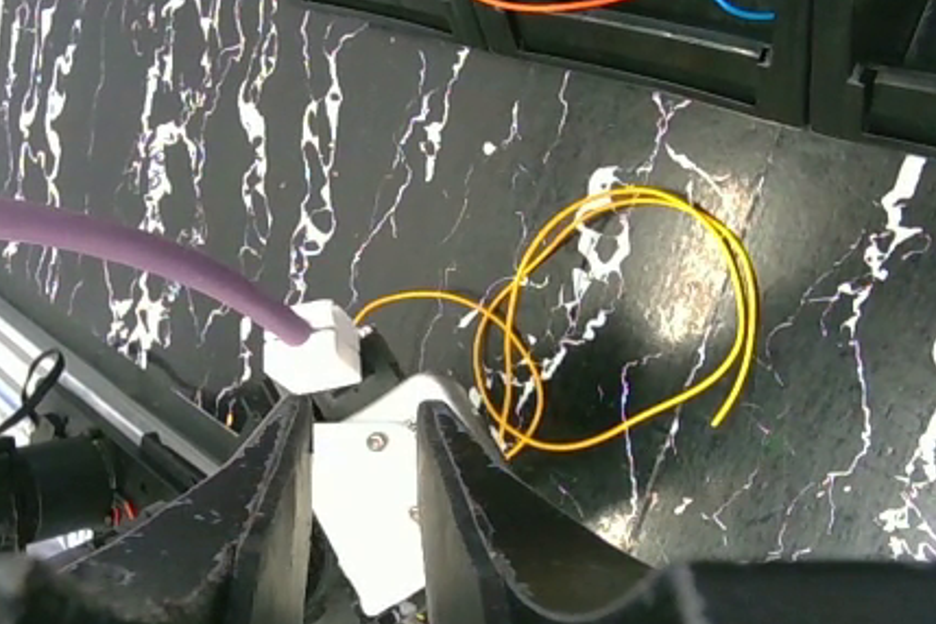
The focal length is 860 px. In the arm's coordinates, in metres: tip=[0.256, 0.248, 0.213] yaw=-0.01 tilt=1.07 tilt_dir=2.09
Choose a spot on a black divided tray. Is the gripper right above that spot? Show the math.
Black divided tray: at (910, 75)
Going straight down, the gripper lands at: (761, 355)
Error right in the picture ≈ 0.054 m
Error up in the picture ≈ 0.079 m
Picture right, in the arm's axes = (cos(yaw), sin(yaw)) = (cos(-0.01), sin(-0.01)) = (1.000, -0.010)
Picture up, in the arm's axes = (-sin(yaw), cos(yaw)) = (0.010, 1.000)
Move = error right * picture right + error up * picture up = 0.054 * (1.000, -0.010) + 0.079 * (0.010, 1.000) = (0.055, 0.078) m
Goal = tip + move = (0.256, 0.248) + (0.055, 0.078) = (0.311, 0.326) m
Distance to move = sqrt(0.055^2 + 0.078^2) = 0.095 m
Lined up (within 0.02 m)? 0.095 >= 0.02, so no
